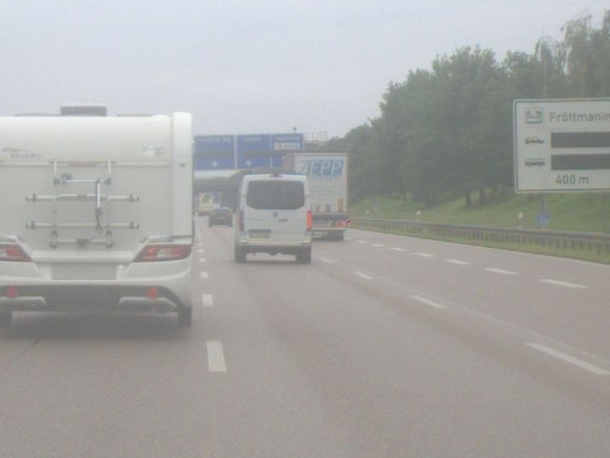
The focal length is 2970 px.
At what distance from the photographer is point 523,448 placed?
18.6 metres

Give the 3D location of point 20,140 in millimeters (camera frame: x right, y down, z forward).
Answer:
(-3054, -942, 31782)

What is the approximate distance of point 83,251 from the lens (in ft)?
104

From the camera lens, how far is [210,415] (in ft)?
68.8

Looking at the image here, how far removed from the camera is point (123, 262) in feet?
104

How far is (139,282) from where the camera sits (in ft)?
104

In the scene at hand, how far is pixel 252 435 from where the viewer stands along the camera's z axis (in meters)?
19.3

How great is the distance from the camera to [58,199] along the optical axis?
31786 mm

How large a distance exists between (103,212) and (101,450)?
13.9 meters

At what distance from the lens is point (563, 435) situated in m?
19.6

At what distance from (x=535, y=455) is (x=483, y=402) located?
4.56 m

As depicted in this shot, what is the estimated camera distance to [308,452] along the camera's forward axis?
18.1 m

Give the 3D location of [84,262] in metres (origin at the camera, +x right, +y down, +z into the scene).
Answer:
(-2.35, 0.35, 31.61)

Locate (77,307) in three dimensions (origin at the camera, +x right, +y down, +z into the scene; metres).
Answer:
(-2.67, 0.92, 34.81)
